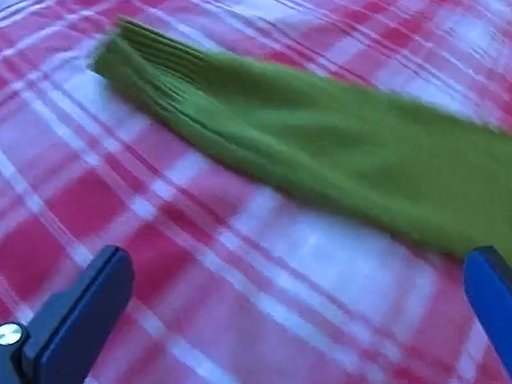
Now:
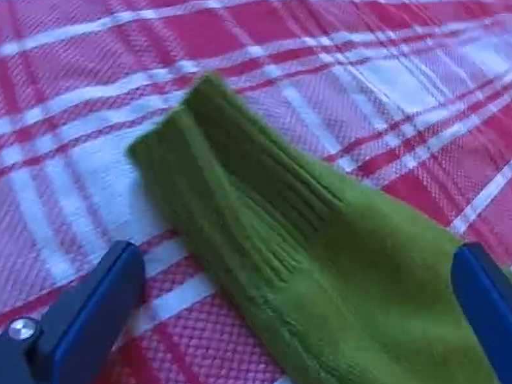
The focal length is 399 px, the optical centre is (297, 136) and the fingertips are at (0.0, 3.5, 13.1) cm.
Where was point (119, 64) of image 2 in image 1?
[75, 39]
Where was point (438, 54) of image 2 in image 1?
out of view
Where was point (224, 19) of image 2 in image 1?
[133, 2]
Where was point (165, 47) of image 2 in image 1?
[100, 24]
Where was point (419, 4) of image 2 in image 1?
out of view
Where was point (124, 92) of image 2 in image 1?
[83, 50]
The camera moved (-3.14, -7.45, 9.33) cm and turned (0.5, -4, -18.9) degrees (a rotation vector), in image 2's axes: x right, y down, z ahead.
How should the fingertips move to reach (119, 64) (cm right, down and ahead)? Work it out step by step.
Same point in image 1: (75, 39)
Lens distortion: too large to triangulate
Depth ~ 14.6 cm
Right of the camera ~ -7.1 cm
Down from the camera ~ -2.8 cm
Offset = (right, down, depth) - fingertips = (-7.1, -2.8, 14.6) - (0.0, 3.5, 13.1) = (-7.1, -6.3, 1.5) cm
Is that point where the fingertips would close? no
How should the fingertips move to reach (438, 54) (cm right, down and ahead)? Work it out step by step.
Same point in image 1: out of view, so can't triangulate
Depth ~ 27.5 cm
Right of the camera ~ 10.3 cm
Down from the camera ~ -6.0 cm
Offset = (right, down, depth) - fingertips = (10.3, -6.0, 27.5) - (0.0, 3.5, 13.1) = (10.3, -9.5, 14.4) cm
Is that point where the fingertips would close? no
